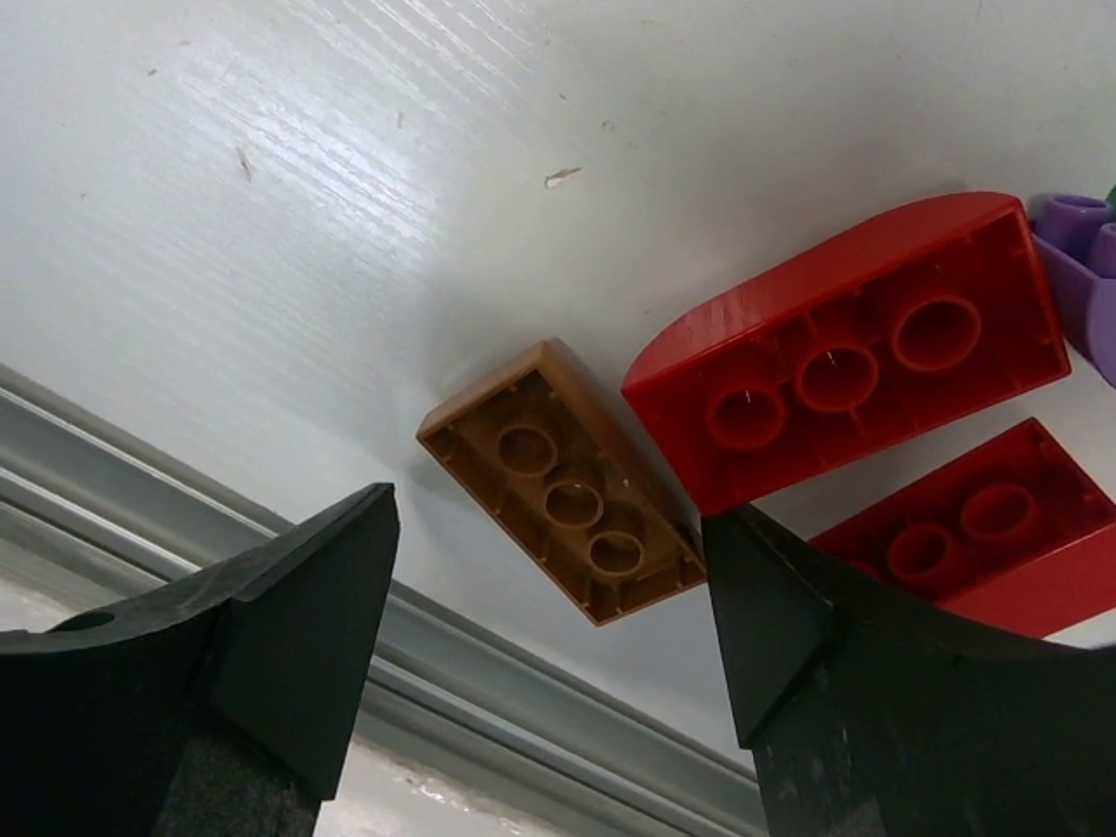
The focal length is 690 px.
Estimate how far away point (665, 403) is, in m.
0.12
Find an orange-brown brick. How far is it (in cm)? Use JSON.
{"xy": [562, 480], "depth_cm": 13.9}
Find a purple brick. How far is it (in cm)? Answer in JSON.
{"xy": [1081, 255], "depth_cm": 10.1}
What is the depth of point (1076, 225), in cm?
10.2
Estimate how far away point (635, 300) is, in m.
0.13
